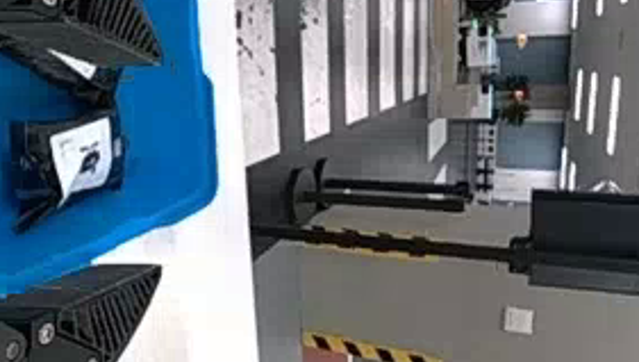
**Question:** If you stretched a string from pixel (x=517, y=44) straight to pixel (x=364, y=83), how long would it be? Reply in plain English.
**Answer:** Estimated: 9.12 meters.

**Question:** Give me the depth of pixel (x=437, y=135). Reply in plain English.
**Answer:** Looks like 7.59 meters.

**Question:** farther from camera: pixel (x=449, y=146) than pixel (x=517, y=44)? Reply YES or NO.
**Answer:** NO

**Question:** Which would the camera see as farther away: pixel (x=549, y=5) or pixel (x=364, y=83)? Reply in plain English.
**Answer:** Pixel (x=549, y=5), I'd say.

**Question:** How far does the camera sit from pixel (x=565, y=7)? Reply in plain English.
**Answer:** 10.95 meters or so.

**Question:** Would pixel (x=260, y=356) be more than 1 meter from the camera in this shot? Reply YES or NO.
**Answer:** YES

